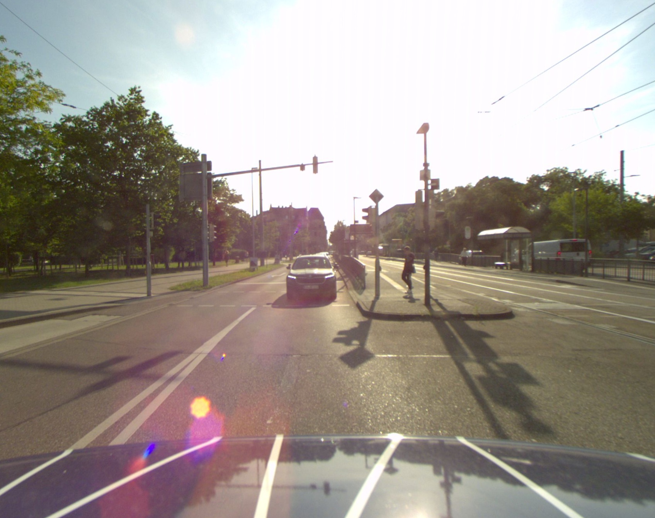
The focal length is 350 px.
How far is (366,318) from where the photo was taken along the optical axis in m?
8.62

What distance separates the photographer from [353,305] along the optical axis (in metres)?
11.4

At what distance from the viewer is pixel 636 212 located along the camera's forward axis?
34859 millimetres

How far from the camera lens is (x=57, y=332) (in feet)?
23.3

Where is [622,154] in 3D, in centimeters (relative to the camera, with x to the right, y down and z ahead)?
(2866, -1037, 3956)

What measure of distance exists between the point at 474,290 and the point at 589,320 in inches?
246

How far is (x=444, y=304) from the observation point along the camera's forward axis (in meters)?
10.4

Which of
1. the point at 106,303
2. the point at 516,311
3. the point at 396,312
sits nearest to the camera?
the point at 396,312

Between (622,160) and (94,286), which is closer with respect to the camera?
(94,286)

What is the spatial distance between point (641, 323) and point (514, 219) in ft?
158

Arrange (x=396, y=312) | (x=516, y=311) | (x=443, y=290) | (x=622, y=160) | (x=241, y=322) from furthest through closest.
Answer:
(x=622, y=160)
(x=443, y=290)
(x=516, y=311)
(x=396, y=312)
(x=241, y=322)

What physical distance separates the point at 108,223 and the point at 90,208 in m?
3.82

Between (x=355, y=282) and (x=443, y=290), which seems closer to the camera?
(x=443, y=290)

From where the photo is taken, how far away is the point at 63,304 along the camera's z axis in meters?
10.5

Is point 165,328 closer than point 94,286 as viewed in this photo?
Yes

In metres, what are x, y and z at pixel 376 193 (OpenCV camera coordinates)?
(1.56, -2.28, 12.53)

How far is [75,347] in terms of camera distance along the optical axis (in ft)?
20.2

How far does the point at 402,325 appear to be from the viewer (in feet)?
26.3

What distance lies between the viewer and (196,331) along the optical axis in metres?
7.58

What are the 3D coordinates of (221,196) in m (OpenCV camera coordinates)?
(-12.48, -7.19, 38.89)

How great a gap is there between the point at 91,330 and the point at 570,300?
552 inches

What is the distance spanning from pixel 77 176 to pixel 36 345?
15.4 meters

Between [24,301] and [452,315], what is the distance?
534 inches
